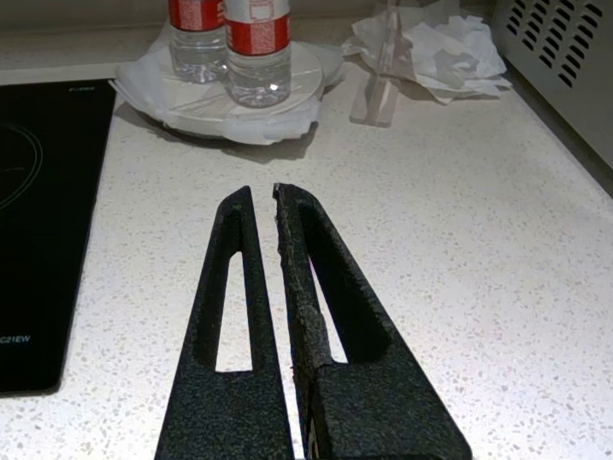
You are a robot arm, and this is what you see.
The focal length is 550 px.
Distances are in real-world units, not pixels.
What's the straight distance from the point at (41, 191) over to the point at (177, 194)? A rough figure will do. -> 13 centimetres
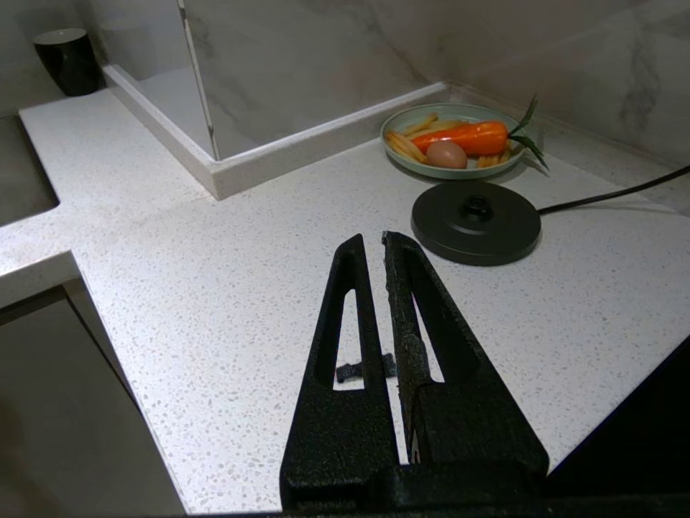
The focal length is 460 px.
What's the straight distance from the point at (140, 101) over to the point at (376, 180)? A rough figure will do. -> 40 centimetres
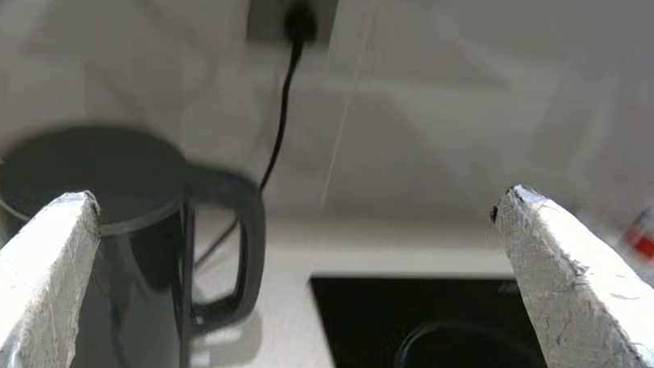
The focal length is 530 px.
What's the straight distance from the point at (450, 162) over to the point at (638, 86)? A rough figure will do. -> 24 centimetres
